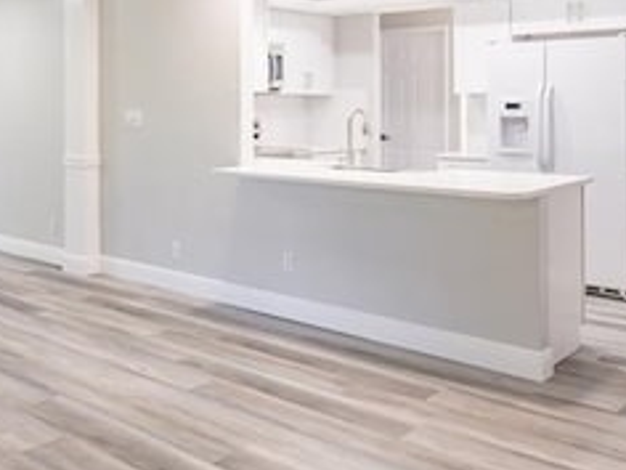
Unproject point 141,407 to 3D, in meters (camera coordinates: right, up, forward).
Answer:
(-0.78, -0.76, 3.61)

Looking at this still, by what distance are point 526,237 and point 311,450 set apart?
1695mm

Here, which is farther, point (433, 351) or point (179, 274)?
point (179, 274)

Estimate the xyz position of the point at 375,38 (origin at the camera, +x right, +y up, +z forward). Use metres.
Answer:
(0.62, 2.04, 8.20)

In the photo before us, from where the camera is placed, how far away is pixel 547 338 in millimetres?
4398

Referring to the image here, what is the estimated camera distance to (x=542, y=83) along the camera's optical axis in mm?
6242

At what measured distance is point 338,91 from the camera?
8.44 m

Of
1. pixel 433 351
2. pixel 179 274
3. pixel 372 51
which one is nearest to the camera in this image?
pixel 433 351

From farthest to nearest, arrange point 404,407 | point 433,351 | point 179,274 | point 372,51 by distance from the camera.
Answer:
point 372,51 > point 179,274 > point 433,351 > point 404,407

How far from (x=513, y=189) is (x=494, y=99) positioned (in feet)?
7.62

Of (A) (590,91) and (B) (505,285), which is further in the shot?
(A) (590,91)

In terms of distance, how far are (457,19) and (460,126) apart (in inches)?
41.9

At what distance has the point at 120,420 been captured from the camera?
345 cm

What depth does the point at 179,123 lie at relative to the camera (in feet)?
18.2

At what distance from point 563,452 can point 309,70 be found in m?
5.24

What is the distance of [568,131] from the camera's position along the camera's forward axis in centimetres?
618

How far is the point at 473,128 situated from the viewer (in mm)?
7381

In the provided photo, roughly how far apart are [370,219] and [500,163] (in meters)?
2.07

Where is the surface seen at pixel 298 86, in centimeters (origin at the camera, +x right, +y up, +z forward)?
(-16, 150, 787)

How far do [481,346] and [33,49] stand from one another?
4.42m

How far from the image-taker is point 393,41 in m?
8.23

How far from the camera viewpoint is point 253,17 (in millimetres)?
5175

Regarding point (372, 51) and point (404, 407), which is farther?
point (372, 51)
